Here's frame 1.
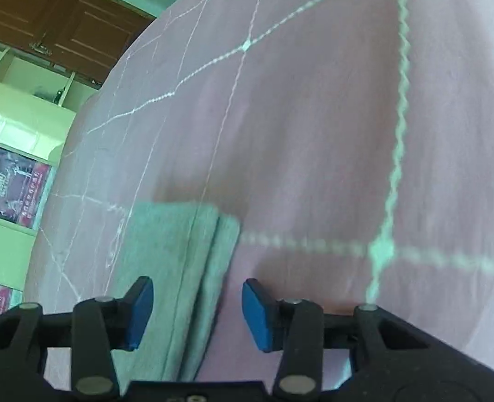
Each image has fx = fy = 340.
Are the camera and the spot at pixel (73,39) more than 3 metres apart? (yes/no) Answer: No
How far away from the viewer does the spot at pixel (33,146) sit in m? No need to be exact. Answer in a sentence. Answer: The spot at pixel (33,146) sits 1.6 metres from the camera.
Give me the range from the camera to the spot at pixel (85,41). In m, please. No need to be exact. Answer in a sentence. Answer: The camera is separated from the spot at pixel (85,41) by 2.1 metres.
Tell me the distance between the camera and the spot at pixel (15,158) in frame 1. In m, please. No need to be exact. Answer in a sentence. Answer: The estimated depth of the spot at pixel (15,158) in frame 1 from the camera is 1.5 metres.
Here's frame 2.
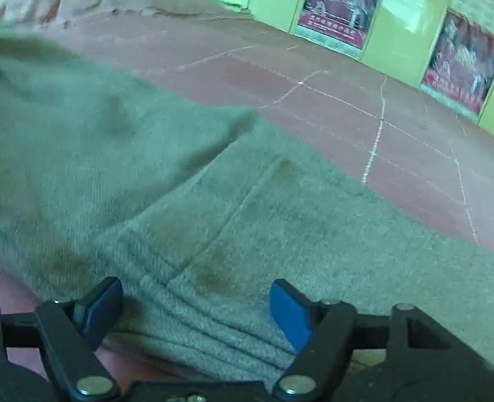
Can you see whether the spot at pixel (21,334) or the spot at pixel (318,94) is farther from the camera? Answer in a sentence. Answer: Between the spot at pixel (21,334) and the spot at pixel (318,94), the more distant from the lens is the spot at pixel (318,94).
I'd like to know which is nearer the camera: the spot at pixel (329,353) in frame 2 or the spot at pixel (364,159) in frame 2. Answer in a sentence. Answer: In the comparison between the spot at pixel (329,353) in frame 2 and the spot at pixel (364,159) in frame 2, the closer to the camera is the spot at pixel (329,353) in frame 2.
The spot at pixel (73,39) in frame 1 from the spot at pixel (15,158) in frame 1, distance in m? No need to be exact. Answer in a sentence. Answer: The actual distance between the spot at pixel (73,39) in frame 1 and the spot at pixel (15,158) in frame 1 is close to 1.0 metres.
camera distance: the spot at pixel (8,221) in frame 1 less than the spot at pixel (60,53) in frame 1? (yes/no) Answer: Yes
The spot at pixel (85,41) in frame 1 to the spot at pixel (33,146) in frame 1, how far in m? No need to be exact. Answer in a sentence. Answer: In the real scene, the spot at pixel (85,41) in frame 1 and the spot at pixel (33,146) in frame 1 are separated by 1.0 metres, point to point.
